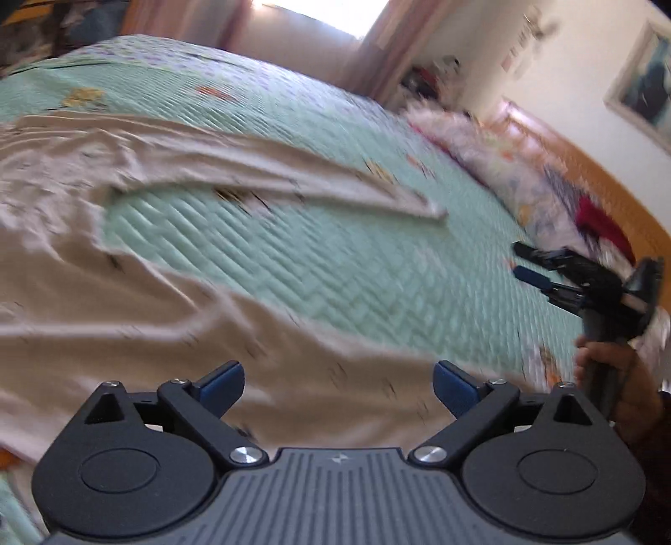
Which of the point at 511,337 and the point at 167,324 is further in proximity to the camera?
the point at 511,337

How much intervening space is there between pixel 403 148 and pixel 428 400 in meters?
0.787

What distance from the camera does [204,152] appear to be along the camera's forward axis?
33.3cm

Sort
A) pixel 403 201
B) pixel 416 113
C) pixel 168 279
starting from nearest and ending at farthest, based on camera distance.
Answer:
pixel 168 279 < pixel 403 201 < pixel 416 113

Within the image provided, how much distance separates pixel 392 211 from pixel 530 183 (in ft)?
2.852

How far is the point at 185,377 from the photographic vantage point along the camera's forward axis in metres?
0.153

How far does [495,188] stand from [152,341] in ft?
4.200

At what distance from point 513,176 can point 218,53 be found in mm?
1319

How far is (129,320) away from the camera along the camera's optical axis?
6.09 inches

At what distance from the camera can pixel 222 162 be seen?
34.0cm

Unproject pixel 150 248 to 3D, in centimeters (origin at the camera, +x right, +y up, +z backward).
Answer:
(-14.6, 3.2, -20.9)

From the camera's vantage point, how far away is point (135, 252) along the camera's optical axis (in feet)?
0.652

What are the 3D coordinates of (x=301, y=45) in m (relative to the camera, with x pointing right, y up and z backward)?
(-0.284, 1.798, -1.768)

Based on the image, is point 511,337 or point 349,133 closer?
point 511,337

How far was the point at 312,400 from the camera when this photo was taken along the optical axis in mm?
179

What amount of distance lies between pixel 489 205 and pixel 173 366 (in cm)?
94.3

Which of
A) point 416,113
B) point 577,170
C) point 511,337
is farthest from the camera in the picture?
point 416,113

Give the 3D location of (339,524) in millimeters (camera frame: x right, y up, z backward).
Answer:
(0, -42, -45)

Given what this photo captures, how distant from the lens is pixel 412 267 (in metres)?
0.362

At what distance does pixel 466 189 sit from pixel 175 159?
80.2 centimetres

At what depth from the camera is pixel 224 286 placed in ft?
0.714

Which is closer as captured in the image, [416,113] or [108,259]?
[108,259]

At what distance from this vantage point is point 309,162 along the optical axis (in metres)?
0.443
